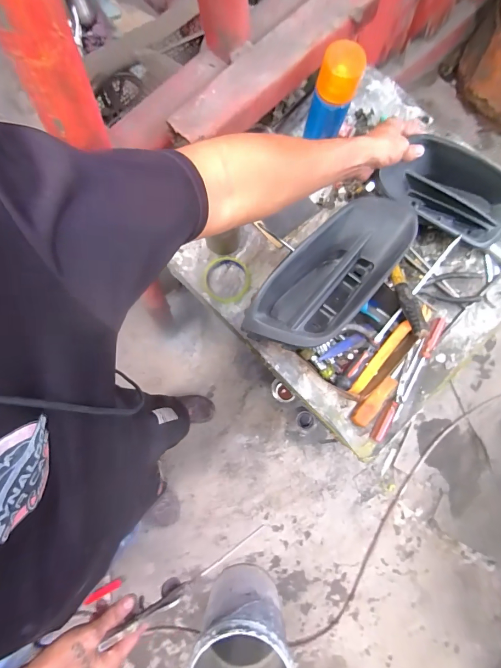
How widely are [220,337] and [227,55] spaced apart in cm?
97.9

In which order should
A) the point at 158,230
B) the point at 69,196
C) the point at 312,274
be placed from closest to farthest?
the point at 69,196
the point at 158,230
the point at 312,274

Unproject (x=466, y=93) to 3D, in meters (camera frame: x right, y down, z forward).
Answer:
(0.979, -1.090, 1.470)

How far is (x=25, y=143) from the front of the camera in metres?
0.195

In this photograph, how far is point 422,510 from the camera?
4.061 ft

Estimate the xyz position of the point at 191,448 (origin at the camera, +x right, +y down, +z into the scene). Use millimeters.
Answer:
(-236, 453, 1292)

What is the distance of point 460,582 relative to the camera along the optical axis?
3.997 ft

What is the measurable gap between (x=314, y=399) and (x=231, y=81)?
0.543m

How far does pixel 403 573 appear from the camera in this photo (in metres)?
1.212

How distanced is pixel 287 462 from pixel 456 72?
6.167ft

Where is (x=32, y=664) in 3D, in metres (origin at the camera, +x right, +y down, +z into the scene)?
(-0.255, 0.386, 0.381)

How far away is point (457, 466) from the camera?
50.39 inches

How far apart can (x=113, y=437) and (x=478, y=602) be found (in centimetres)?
157.0

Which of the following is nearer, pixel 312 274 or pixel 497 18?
pixel 312 274

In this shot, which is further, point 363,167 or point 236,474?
point 236,474

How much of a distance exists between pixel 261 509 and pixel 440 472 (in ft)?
2.366

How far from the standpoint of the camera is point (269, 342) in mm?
626

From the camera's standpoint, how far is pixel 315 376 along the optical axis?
0.618 m

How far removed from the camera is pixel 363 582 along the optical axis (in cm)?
122.9

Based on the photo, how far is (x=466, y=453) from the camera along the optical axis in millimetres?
1284

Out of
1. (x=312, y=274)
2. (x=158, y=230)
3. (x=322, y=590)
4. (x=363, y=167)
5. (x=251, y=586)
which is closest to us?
(x=158, y=230)

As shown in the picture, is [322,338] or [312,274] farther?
[312,274]

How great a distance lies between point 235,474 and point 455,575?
2.948 ft
